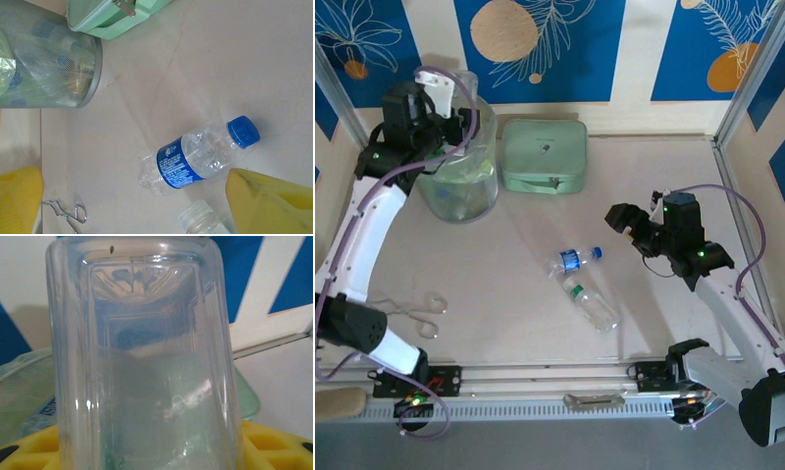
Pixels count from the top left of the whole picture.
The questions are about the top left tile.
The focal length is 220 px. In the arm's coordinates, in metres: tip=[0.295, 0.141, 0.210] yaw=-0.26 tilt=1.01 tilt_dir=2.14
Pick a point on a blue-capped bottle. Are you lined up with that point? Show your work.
Blue-capped bottle: pixel (200, 155)
Spot straight below the gripper: (283, 152)
Offset right in the picture ≈ -0.063 m
Offset up in the picture ≈ -0.005 m
Picture right, in the arm's axes = (cos(yaw), sin(yaw)) = (cos(-0.26), sin(-0.26)) = (0.966, -0.257)
Picture up, in the arm's axes = (-sin(yaw), cos(yaw)) = (0.257, 0.966)
Move = offset right × picture right + offset up × picture up = -0.063 × (0.966, -0.257) + (-0.005) × (0.257, 0.966) = (-0.062, 0.011) m
Target = tip + move = (0.295, 0.141) + (-0.062, 0.011) = (0.233, 0.152) m
Length of the move = √((-0.062)² + 0.011²) = 0.063 m
Lined up (within 0.02 m)? 0.063 ≥ 0.02, so no
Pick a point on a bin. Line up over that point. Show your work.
Bin: pixel (49, 60)
Spot straight below the gripper: (283, 152)
Offset right in the picture ≈ -0.328 m
Offset up in the picture ≈ 0.150 m
Picture right, in the arm's axes = (cos(yaw), sin(yaw)) = (cos(-0.26), sin(-0.26)) = (0.966, -0.257)
Picture up, in the arm's axes = (-sin(yaw), cos(yaw)) = (0.257, 0.966)
Move = offset right × picture right + offset up × picture up = -0.328 × (0.966, -0.257) + 0.150 × (0.257, 0.966) = (-0.278, 0.229) m
Target = tip + move = (0.295, 0.141) + (-0.278, 0.229) = (0.017, 0.370) m
Length of the move = √((-0.278)² + 0.229²) = 0.360 m
Lined up before moving (within 0.02 m)? 0.360 ≥ 0.02, so no
